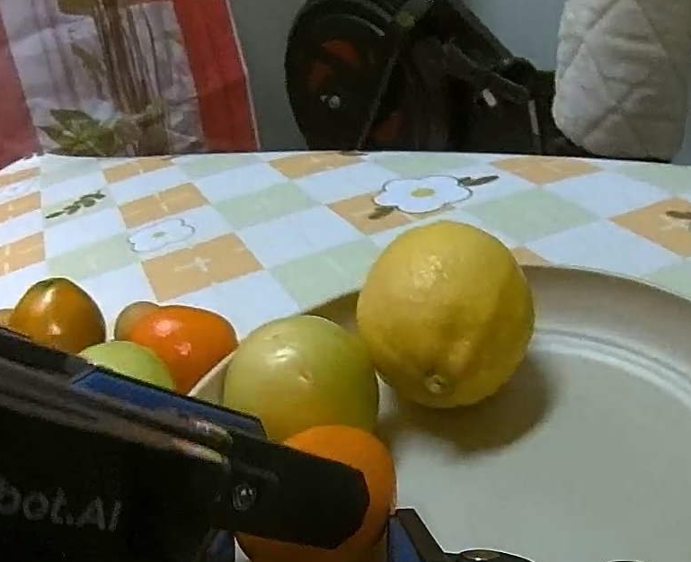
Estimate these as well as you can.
Weighing pixel (527,328) against pixel (573,540) for camera distance, the nearer is pixel (573,540).
Weighing pixel (356,132) against pixel (49,530) for camera distance, the nearer is pixel (49,530).
Weighing pixel (503,317) against pixel (437,123) for camera distance, the nearer is pixel (503,317).
From where the picture was taken, pixel (99,552) is about 7.4cm away.
Going straight from pixel (437,123) to pixel (527,328) covers 105.4cm.
The vector from pixel (356,132) to pixel (99,552) has a length of 131.5cm.
